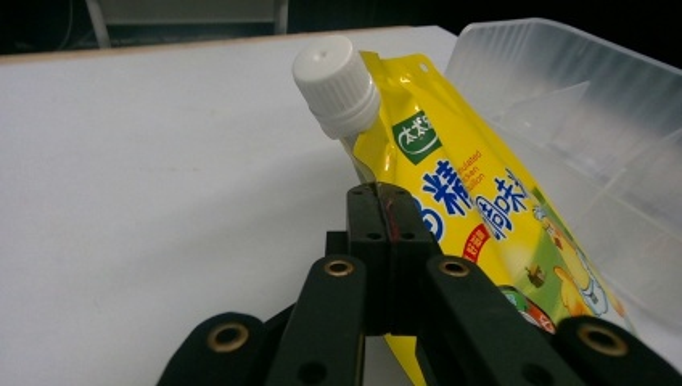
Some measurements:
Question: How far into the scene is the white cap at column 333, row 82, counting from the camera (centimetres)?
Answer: 11.8 cm

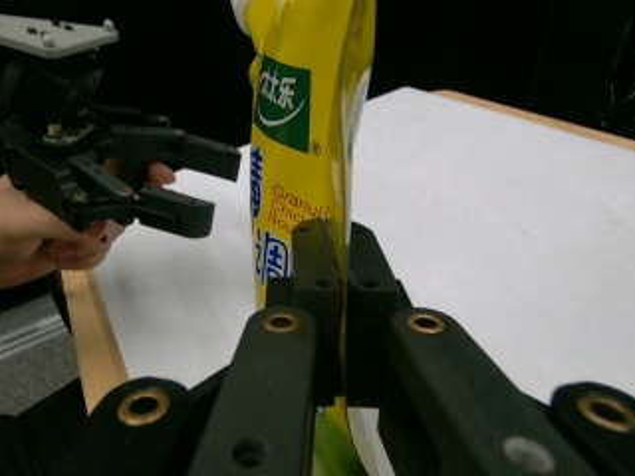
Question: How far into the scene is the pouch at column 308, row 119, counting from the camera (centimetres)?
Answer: 10.5 cm

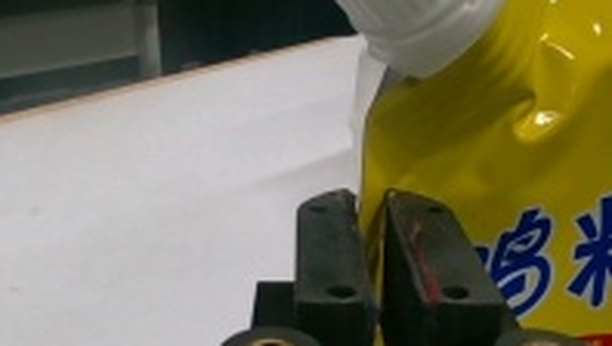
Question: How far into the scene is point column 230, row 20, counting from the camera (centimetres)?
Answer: 196.5 cm

